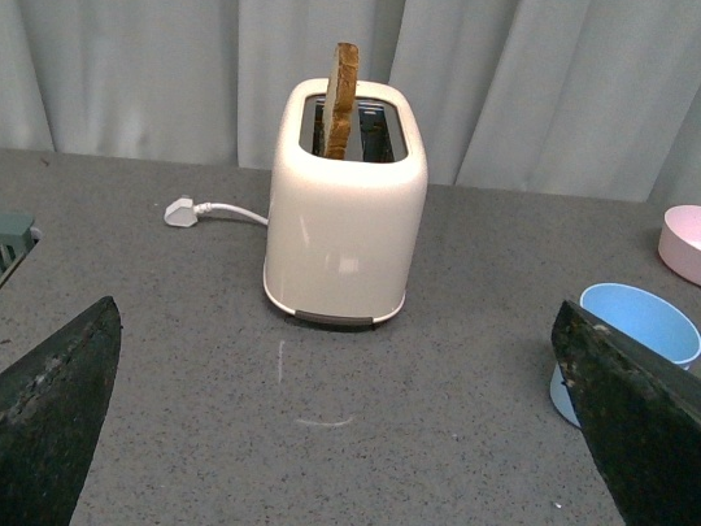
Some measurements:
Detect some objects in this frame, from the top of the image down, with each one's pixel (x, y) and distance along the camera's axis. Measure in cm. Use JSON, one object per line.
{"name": "bread slice", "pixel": [340, 99], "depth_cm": 39.3}
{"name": "white toaster", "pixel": [342, 234], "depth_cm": 41.9}
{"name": "blue cup", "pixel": [643, 316], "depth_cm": 40.7}

